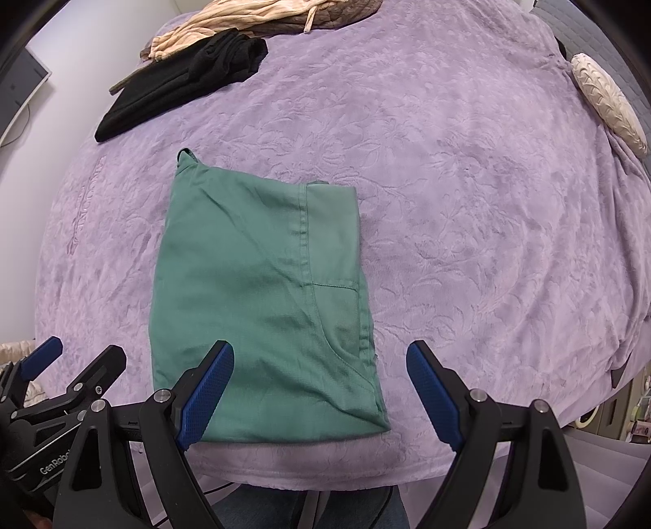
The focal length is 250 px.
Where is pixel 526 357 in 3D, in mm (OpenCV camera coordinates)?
(268, 104, 235)

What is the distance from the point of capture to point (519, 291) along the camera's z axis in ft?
0.865

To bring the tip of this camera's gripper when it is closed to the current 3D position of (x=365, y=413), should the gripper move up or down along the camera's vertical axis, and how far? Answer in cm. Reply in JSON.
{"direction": "down", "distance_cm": 8.9}

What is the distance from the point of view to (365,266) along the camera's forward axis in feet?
0.966

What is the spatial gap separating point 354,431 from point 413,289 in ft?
0.562

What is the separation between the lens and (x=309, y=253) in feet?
0.870

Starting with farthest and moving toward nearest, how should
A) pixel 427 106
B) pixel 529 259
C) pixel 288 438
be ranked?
pixel 427 106
pixel 529 259
pixel 288 438

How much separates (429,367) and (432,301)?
209 mm

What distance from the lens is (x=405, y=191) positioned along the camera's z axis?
314mm

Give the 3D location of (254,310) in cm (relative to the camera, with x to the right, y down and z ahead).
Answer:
(-6.8, 3.3, 24.7)

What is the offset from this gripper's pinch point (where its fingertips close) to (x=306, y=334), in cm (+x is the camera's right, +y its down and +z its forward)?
(-1.6, 1.8, 10.7)

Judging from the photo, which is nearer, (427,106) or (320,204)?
(320,204)

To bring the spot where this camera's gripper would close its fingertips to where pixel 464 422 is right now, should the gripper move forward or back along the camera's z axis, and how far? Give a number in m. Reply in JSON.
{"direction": "back", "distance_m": 0.071}

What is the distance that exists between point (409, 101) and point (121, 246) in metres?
0.570

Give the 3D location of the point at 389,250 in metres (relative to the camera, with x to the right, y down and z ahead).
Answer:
(0.082, -0.033, 0.297)

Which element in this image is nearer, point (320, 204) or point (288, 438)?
point (288, 438)

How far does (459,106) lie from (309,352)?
19.76 inches

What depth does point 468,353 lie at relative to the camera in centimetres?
25.3

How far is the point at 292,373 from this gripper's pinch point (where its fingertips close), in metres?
0.111

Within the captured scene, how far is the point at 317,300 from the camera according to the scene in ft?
0.813

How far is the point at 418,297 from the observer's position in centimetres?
27.9

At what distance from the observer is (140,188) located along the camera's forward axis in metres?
0.348

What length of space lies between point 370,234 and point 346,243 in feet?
0.178

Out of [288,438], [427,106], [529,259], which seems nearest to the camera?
[288,438]

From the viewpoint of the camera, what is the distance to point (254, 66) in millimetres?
397

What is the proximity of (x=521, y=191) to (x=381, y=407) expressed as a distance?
389 millimetres

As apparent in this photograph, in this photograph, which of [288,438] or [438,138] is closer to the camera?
[288,438]
